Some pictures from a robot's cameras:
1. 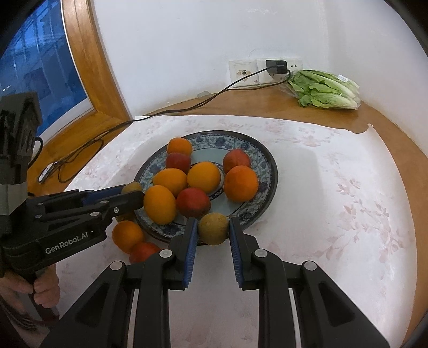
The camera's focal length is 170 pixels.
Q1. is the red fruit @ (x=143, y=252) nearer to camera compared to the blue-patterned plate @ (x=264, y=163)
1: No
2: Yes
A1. 2: Yes

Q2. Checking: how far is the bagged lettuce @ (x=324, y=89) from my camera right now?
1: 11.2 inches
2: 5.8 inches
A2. 1: 11.2 inches

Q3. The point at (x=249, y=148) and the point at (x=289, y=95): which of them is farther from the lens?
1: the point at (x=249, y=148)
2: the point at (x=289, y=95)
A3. 2: the point at (x=289, y=95)

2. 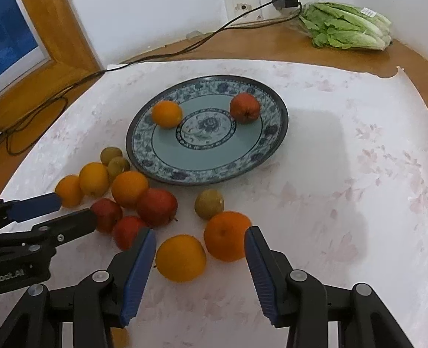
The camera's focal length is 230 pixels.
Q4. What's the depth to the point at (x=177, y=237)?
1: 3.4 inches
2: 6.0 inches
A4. 2: 6.0 inches

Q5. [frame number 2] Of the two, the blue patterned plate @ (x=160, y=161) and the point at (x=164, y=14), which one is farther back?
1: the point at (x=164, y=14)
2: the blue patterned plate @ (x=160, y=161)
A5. 1: the point at (x=164, y=14)

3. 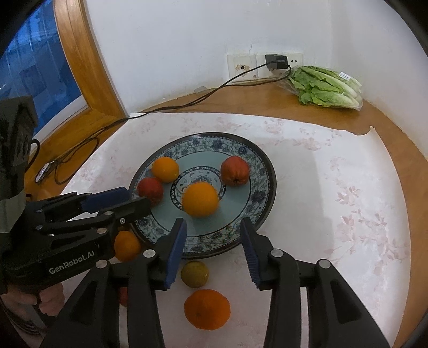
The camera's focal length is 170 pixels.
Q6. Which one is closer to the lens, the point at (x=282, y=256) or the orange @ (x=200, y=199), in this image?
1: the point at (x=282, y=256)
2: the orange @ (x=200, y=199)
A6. 1: the point at (x=282, y=256)

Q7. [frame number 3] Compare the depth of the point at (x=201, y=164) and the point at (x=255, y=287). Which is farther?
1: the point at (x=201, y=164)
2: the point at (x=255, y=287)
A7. 1: the point at (x=201, y=164)

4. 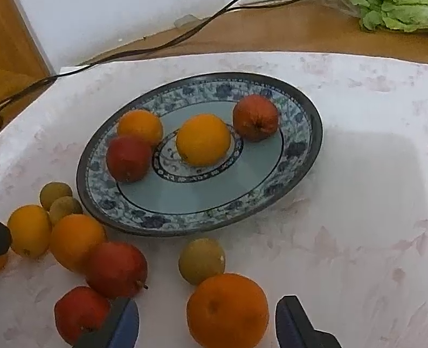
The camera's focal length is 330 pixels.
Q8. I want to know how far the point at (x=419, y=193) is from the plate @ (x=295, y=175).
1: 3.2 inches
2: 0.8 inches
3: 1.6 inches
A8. 1: 3.2 inches

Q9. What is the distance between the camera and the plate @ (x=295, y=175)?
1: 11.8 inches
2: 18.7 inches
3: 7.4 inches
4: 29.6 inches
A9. 3: 7.4 inches

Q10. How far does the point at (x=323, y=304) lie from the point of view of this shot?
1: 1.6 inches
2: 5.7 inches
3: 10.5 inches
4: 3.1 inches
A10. 2: 5.7 inches

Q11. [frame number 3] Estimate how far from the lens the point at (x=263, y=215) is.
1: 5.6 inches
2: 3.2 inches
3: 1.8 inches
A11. 1: 5.6 inches

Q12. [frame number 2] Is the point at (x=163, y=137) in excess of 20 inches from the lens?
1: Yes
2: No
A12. 2: No

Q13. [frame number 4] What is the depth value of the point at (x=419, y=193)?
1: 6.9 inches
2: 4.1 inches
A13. 1: 6.9 inches

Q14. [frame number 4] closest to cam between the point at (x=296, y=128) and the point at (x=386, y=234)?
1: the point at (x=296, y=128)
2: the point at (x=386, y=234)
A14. 2: the point at (x=386, y=234)

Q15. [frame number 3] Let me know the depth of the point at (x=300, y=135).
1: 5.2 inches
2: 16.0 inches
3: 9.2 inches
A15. 3: 9.2 inches

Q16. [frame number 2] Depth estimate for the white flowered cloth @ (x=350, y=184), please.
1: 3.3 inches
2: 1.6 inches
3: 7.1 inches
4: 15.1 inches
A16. 3: 7.1 inches

